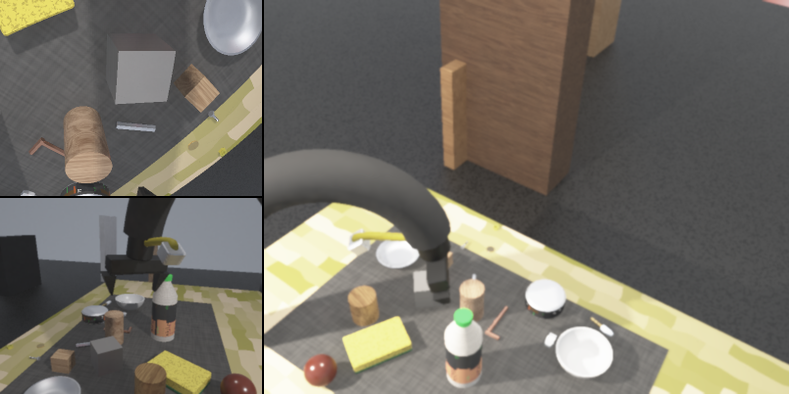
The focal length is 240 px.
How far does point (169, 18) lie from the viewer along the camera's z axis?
0.26 m

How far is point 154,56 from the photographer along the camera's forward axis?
213mm

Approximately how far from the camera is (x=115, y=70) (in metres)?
0.22

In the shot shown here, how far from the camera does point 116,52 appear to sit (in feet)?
0.69

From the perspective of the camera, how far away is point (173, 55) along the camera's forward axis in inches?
8.58

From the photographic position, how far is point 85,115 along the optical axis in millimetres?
270

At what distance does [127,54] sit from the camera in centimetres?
20.6

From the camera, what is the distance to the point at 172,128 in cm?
34.4

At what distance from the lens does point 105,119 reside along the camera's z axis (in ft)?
1.00
